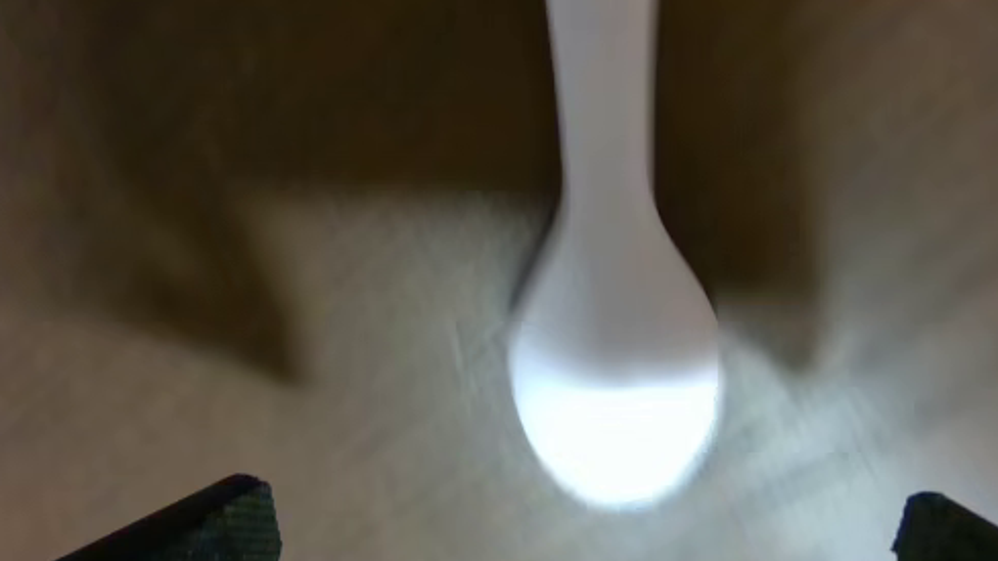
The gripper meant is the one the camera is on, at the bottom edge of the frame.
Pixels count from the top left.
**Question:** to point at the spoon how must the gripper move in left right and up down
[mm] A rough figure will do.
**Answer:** Right: 6 mm, up: 24 mm

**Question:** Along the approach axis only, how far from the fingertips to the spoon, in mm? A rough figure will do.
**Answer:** 20 mm

